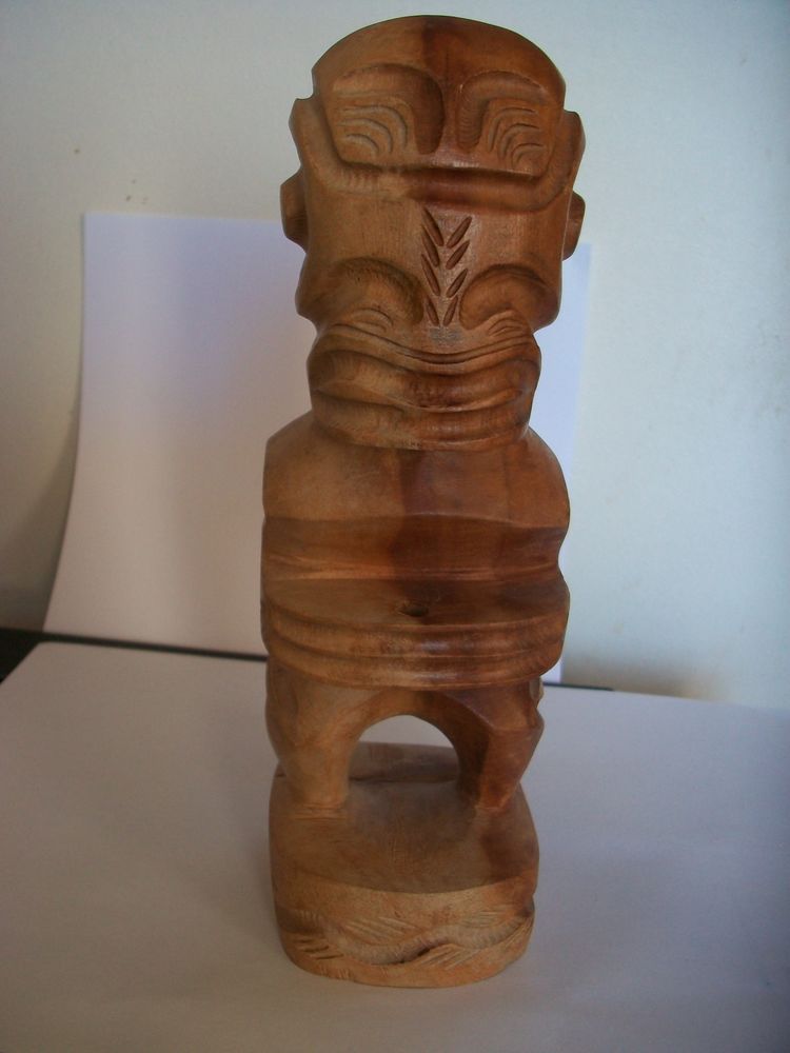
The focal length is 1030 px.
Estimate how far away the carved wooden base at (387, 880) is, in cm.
25.9
